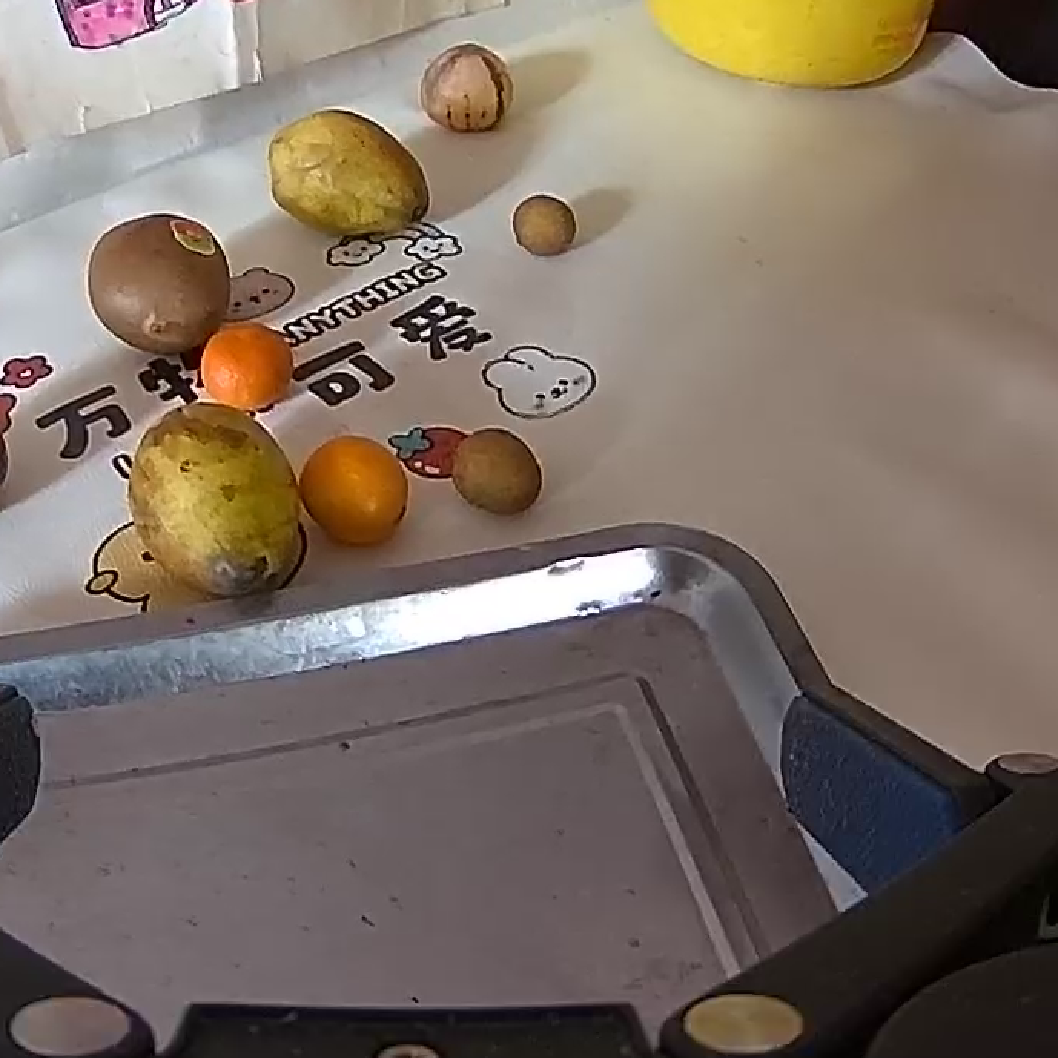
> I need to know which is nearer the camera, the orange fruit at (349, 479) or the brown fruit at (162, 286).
The orange fruit is closest.
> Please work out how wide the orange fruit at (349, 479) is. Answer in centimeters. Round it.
It measures about 4 cm.
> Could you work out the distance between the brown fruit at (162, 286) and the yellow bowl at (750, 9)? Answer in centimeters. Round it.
Just about 35 cm.
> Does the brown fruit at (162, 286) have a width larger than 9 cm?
no
